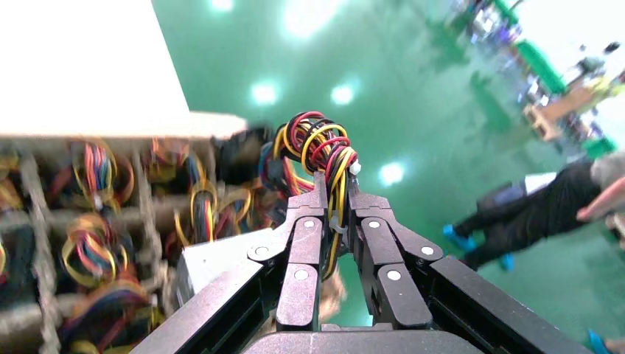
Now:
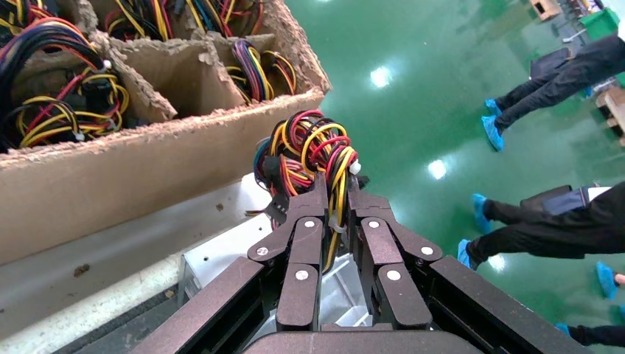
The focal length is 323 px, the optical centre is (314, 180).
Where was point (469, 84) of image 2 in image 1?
[476, 199]
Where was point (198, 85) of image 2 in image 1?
hidden
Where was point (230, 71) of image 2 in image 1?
hidden
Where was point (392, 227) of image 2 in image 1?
on the gripper
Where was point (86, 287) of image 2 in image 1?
out of view
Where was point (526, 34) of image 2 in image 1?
[530, 152]
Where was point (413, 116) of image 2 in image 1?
[421, 229]
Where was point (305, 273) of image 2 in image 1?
on the gripper
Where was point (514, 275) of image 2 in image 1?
out of view
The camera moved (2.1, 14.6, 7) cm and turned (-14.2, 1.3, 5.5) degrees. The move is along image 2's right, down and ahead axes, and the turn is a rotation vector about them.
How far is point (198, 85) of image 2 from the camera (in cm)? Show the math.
Match in image 1: hidden, so can't triangulate
Estimated depth ≈ 34.8 cm
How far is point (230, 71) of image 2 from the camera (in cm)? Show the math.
Match in image 1: hidden, so can't triangulate
Estimated depth ≈ 34.6 cm
